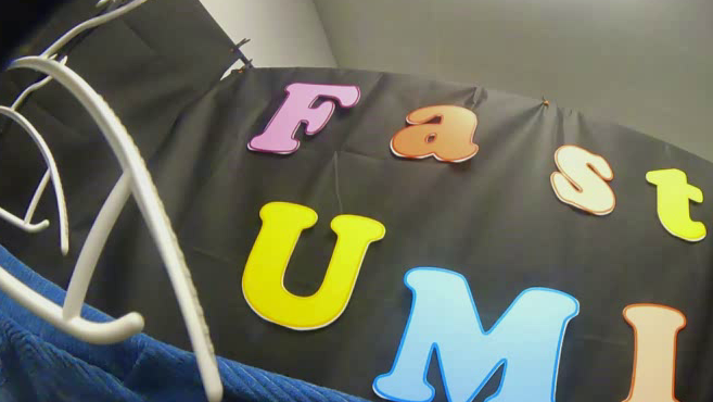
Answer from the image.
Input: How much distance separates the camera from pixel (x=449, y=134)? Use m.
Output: 0.854 meters
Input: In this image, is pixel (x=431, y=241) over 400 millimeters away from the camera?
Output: yes
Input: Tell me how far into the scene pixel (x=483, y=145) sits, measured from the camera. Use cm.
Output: 81.8 centimeters
